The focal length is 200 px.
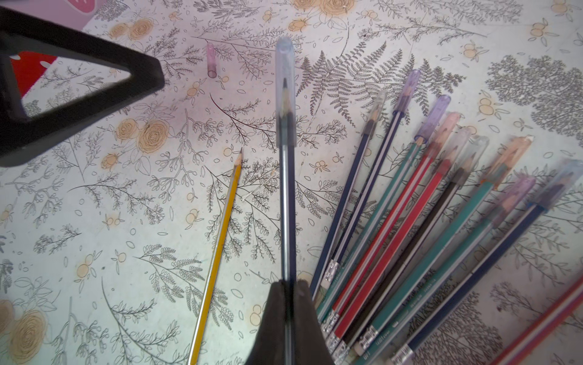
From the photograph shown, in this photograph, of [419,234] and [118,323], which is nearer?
[419,234]

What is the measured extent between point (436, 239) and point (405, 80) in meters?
0.142

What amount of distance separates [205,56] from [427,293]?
321 mm

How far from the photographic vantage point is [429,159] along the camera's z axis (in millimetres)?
170

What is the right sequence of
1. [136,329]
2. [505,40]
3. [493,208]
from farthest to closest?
1. [505,40]
2. [136,329]
3. [493,208]

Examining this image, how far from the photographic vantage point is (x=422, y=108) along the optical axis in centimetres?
19.2

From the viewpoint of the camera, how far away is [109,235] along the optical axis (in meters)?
0.205

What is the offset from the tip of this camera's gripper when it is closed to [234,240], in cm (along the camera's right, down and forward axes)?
(-4.8, 0.0, 8.7)

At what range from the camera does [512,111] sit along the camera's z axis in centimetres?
17.7

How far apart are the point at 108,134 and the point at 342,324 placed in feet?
1.024

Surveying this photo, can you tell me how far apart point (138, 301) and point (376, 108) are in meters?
0.269

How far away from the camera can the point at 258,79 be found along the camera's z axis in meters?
0.234

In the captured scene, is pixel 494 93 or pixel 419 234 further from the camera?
pixel 494 93

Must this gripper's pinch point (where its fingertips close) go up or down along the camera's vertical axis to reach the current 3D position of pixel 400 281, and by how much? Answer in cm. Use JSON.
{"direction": "down", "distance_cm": 2.0}

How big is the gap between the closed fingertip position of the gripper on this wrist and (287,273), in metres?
0.010

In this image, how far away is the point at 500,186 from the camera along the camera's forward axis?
0.527ft

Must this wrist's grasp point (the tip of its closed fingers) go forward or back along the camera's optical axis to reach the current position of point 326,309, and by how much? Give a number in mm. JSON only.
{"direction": "forward", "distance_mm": 56}

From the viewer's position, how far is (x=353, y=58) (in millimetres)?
222

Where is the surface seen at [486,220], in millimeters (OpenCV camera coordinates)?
(145, 28, 149)

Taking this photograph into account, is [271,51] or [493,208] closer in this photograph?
[493,208]

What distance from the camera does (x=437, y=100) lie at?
0.186m

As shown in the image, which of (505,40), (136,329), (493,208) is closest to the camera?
(493,208)

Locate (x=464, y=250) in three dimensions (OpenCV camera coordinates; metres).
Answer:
(0.126, 0.047, 0.146)

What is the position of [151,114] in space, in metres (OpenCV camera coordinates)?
(-0.163, -0.073, 0.245)

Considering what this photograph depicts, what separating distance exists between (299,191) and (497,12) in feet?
0.876

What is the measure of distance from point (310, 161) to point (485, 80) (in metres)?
0.177

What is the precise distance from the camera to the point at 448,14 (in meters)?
0.219
